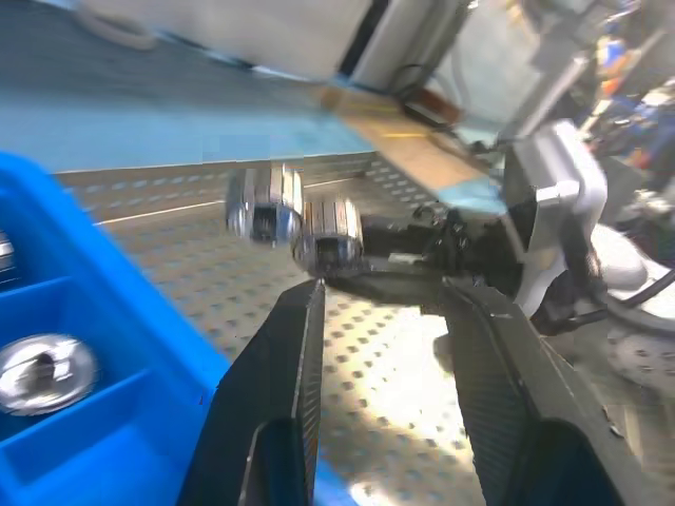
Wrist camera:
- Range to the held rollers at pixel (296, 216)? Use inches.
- about 7.1 inches
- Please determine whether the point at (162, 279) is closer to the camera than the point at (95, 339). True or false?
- false
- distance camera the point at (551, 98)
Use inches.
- about 36.4 inches
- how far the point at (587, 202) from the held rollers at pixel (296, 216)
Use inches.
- about 4.7 inches
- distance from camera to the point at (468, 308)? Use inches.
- about 3.4 inches
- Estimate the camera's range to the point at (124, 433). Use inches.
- about 6.4 inches
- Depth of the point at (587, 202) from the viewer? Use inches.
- about 6.5 inches
